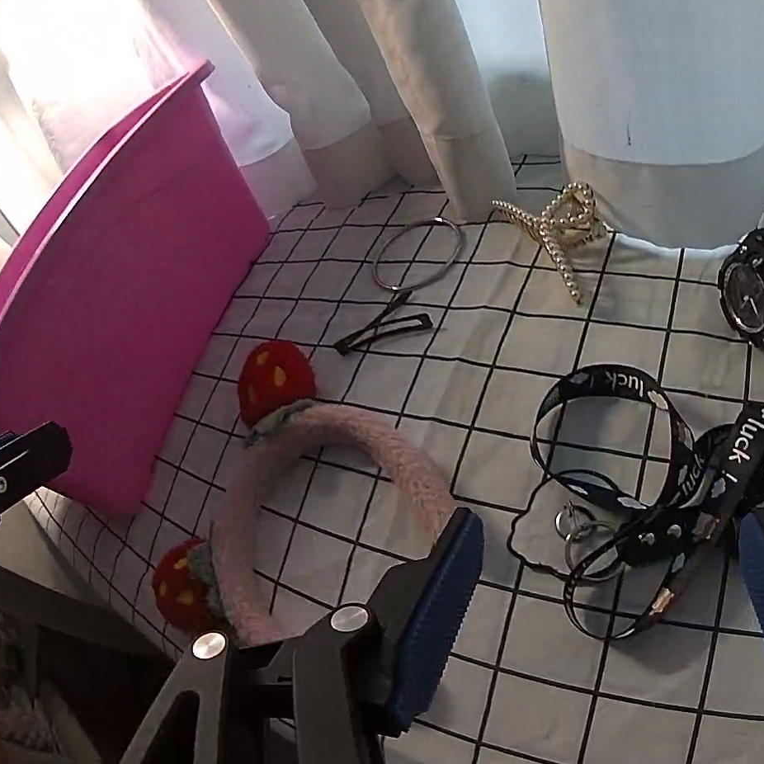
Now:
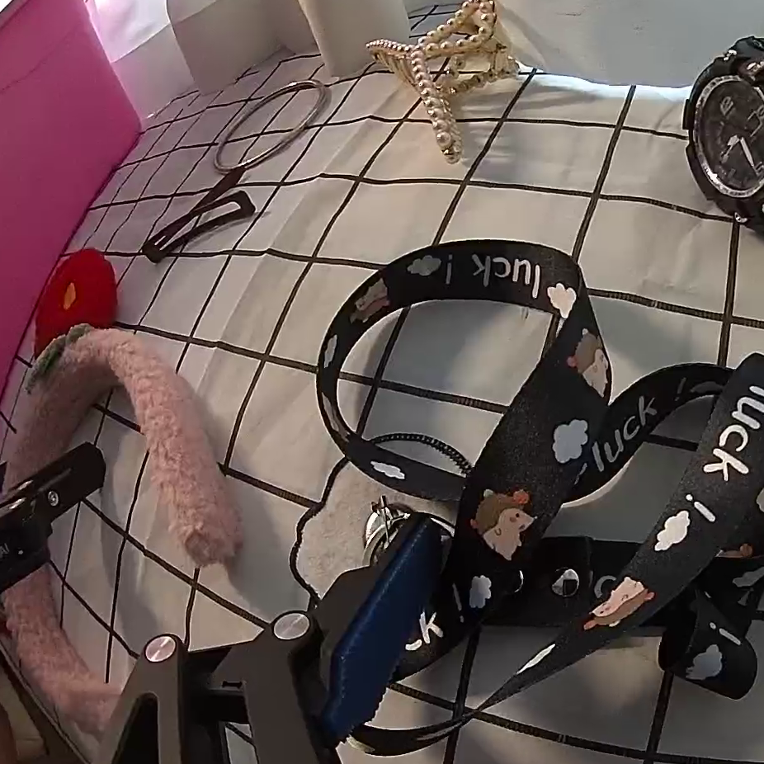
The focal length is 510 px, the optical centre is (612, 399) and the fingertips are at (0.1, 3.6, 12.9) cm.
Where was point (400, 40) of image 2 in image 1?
[523, 205]
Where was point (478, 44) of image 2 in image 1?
[583, 221]
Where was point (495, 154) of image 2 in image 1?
[603, 299]
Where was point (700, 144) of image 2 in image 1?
[728, 300]
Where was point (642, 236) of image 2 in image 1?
[698, 355]
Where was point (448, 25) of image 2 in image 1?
[558, 200]
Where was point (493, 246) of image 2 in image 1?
[617, 368]
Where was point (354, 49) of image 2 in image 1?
[482, 204]
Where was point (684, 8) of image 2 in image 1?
[714, 201]
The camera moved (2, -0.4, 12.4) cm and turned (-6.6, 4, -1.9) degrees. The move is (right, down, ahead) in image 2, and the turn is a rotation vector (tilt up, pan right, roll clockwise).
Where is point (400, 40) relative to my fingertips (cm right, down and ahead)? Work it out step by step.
In image 1: (523, 205)
Lens distortion: too large to triangulate
Estimated depth ≈ 20.1 cm
Right of the camera ≈ -11.2 cm
Down from the camera ≈ -18.9 cm
From the fingertips = (right, down, depth) − fingertips = (-11.2, -18.9, 20.1) − (0.1, 3.6, 12.9) = (-11.3, -22.5, 7.2) cm
Between the fingers? no
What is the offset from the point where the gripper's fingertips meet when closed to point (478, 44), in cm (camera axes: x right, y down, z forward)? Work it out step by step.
In image 1: (583, 221)
Lens distortion: too large to triangulate
Estimated depth ≈ 16.0 cm
Right of the camera ≈ -5.3 cm
Down from the camera ≈ -14.0 cm
From the fingertips = (right, down, depth) − fingertips = (-5.3, -14.0, 16.0) − (0.1, 3.6, 12.9) = (-5.4, -17.6, 3.1) cm
Between the fingers? no
